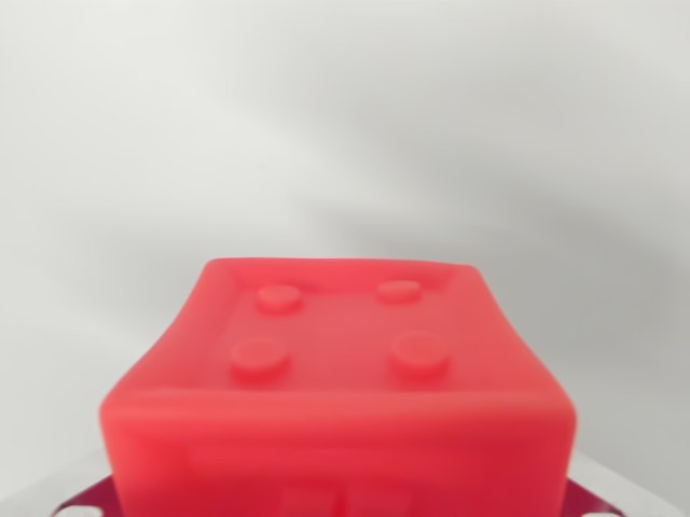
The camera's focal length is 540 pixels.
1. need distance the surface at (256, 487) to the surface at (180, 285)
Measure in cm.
around 13.0 centimetres
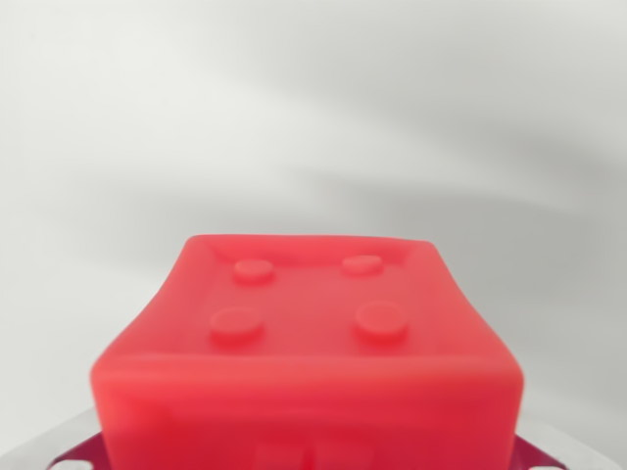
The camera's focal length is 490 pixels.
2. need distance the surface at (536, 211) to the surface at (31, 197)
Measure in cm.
around 19.7 centimetres
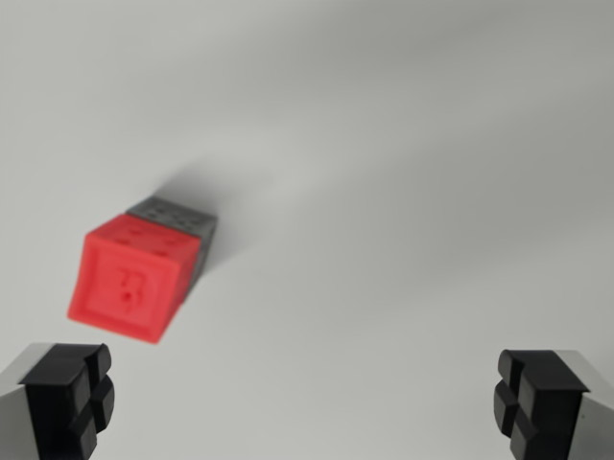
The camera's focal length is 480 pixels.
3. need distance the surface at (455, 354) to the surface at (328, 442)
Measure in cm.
around 13.4 centimetres
